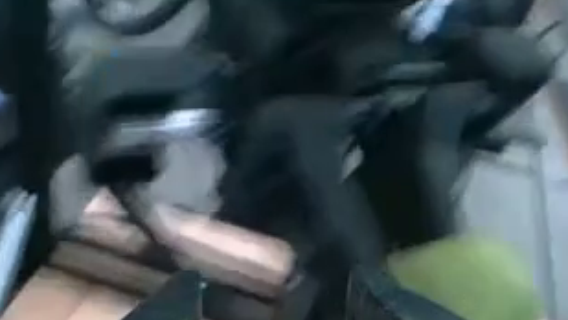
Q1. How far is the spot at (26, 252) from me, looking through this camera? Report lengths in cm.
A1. 68.4

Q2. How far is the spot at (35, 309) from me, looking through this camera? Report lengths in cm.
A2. 65.7

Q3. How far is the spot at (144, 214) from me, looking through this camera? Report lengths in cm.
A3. 66.2

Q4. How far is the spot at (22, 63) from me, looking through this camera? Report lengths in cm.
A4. 54.2

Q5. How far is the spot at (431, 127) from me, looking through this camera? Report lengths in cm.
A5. 22.3

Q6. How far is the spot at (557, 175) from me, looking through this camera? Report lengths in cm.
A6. 303.0

